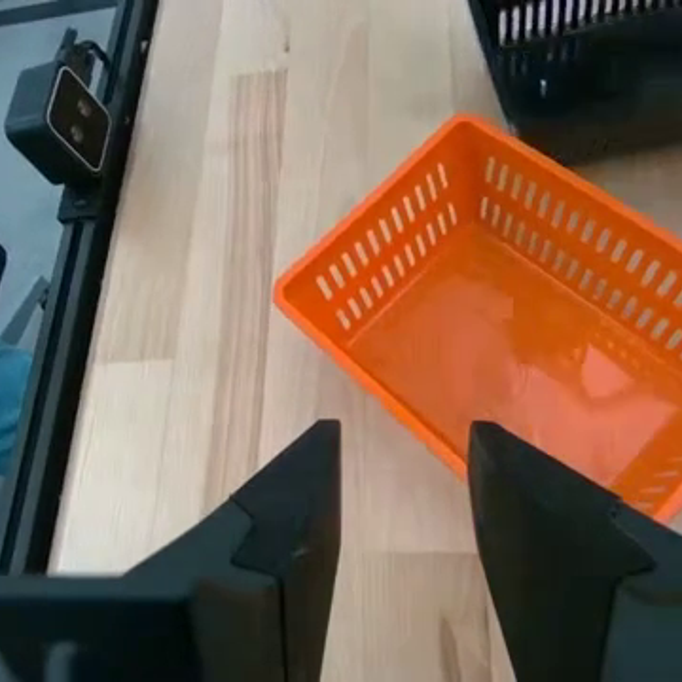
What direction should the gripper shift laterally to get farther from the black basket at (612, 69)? left
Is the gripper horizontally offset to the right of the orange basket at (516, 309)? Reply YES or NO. NO.
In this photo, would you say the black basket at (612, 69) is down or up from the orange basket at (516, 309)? up
